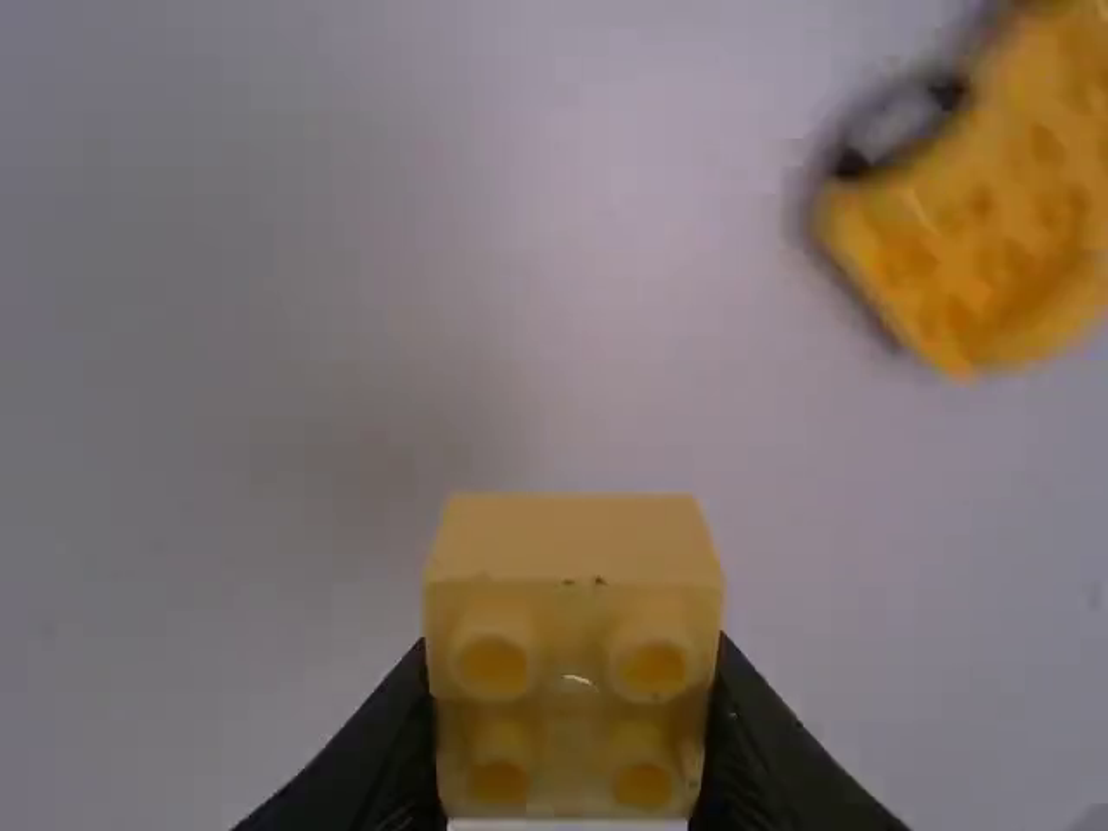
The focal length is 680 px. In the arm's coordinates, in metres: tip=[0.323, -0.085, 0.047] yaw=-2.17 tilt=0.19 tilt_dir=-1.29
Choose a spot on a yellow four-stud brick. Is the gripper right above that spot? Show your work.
Yellow four-stud brick: pixel (575, 542)
Where the gripper would land: (572, 667)
Offset right in the image ≈ 0.000 m
Offset up in the image ≈ 0.022 m
Image right, in the arm's axes = (cos(yaw), sin(yaw)) = (cos(-2.17), sin(-2.17)) = (-0.564, -0.826)
Image up, in the arm's axes = (-sin(yaw), cos(yaw)) = (0.826, -0.564)
Move = offset right × image right + offset up × image up = 0.000 × (-0.564, -0.826) + 0.022 × (0.826, -0.564) = (0.018, -0.012) m
Target = tip + move = (0.323, -0.085) + (0.018, -0.012) = (0.341, -0.097) m
Length of the move = √(0.018² + (-0.012)²) = 0.022 m
Lined up (within 0.02 m)? 0.022 ≥ 0.02, so no
